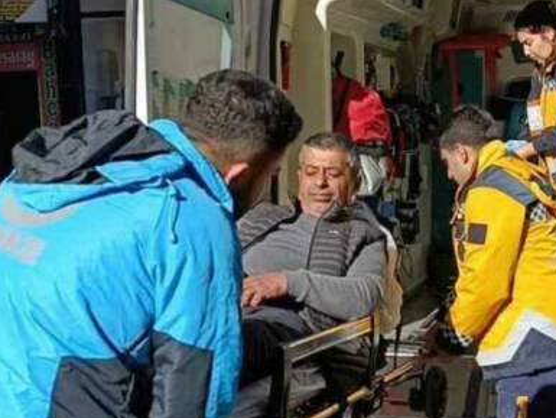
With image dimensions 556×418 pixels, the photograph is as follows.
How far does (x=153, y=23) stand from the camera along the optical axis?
13.6 feet

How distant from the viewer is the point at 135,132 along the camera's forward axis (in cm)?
207

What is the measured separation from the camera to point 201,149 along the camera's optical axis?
2.29 m

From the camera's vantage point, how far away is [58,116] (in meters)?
17.4

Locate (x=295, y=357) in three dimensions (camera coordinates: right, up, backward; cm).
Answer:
(4, -38, -288)

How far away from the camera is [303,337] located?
314 cm

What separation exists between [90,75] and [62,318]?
1602 centimetres

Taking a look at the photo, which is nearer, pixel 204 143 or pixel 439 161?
pixel 204 143

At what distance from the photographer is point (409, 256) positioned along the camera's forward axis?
7449 millimetres

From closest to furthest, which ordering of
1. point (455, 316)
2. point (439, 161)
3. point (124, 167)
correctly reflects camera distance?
1. point (124, 167)
2. point (455, 316)
3. point (439, 161)

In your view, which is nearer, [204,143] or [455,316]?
[204,143]

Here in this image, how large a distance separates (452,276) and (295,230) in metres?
4.12

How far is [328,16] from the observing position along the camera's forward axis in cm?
603

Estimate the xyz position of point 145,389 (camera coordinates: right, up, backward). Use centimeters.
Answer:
(-24, -32, -201)

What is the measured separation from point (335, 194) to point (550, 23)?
6.74 ft

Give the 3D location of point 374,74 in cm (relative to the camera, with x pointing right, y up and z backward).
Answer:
(61, 85, -723)

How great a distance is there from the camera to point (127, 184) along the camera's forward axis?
200 cm

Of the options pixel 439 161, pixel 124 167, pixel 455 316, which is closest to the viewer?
pixel 124 167

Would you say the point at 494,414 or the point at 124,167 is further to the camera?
the point at 494,414

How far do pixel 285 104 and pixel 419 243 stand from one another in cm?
559

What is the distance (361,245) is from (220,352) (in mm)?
1944

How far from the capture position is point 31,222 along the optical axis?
2018 millimetres

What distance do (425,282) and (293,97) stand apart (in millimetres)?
2521
